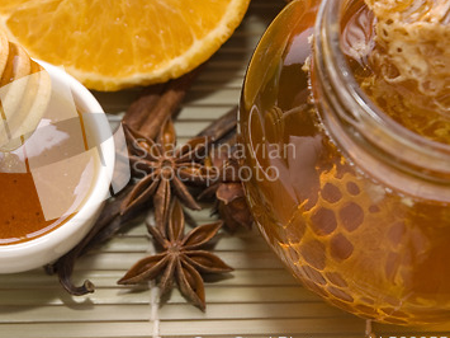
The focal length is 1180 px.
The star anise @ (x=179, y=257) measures 1.1 inches across.
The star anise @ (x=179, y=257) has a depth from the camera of 12.5 inches.
